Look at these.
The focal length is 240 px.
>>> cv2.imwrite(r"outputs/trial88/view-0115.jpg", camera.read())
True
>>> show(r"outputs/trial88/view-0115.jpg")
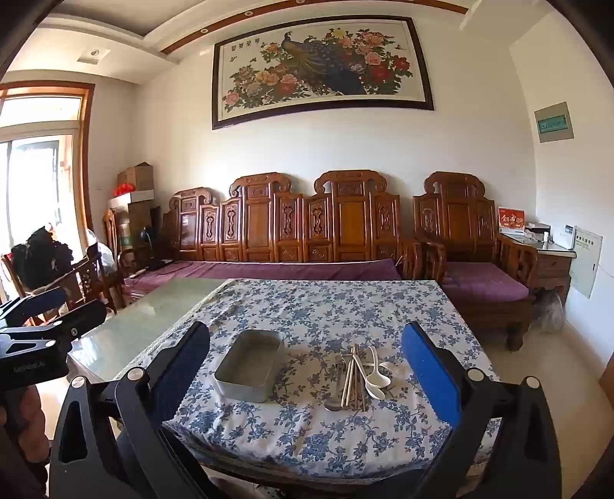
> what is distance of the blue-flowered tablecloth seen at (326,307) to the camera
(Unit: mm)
Around 831 millimeters.
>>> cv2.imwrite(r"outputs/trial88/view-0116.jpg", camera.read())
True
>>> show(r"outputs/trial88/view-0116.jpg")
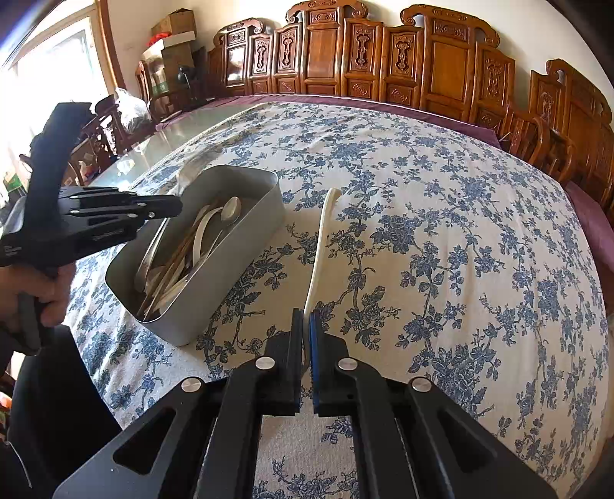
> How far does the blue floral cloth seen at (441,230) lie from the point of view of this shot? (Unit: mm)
The depth is 252 millimeters.
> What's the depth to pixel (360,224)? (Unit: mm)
Maybe 268 millimeters.
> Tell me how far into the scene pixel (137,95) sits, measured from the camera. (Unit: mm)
I'd say 1247 millimeters.
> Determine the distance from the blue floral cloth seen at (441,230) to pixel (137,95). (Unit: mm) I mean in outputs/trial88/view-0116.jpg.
Around 2317 millimeters.
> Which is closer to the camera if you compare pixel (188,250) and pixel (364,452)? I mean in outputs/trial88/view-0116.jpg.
Pixel (364,452) is the nearer one.
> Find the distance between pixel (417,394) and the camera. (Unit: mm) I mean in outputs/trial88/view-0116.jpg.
Around 62 millimeters.
